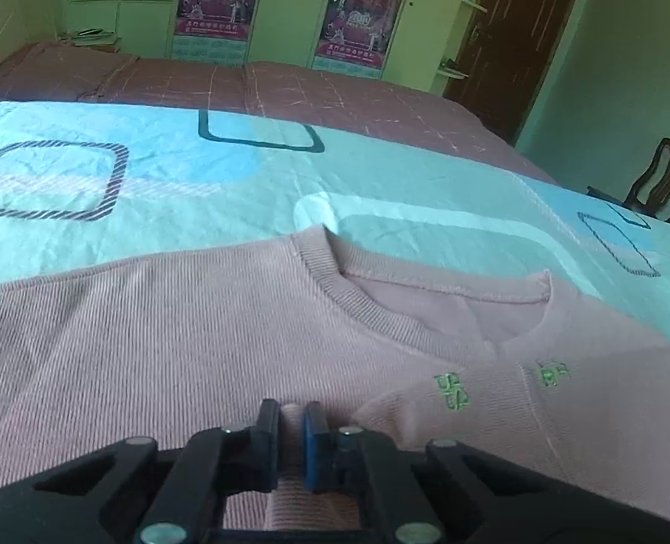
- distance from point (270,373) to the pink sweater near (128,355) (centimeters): 5.6
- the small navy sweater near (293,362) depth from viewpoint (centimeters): small navy sweater not visible
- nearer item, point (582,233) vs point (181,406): point (181,406)
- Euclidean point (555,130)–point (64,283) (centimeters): 351.0
